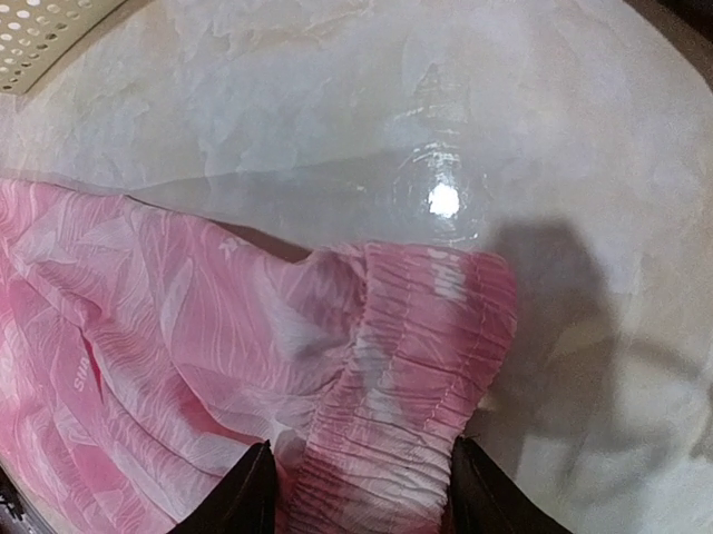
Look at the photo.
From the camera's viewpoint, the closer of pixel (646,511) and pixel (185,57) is pixel (646,511).
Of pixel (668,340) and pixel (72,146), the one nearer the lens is pixel (668,340).
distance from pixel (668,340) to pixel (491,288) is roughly 66 millimetres
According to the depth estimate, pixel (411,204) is 121 millimetres from the camera.
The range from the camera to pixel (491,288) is 105 millimetres.
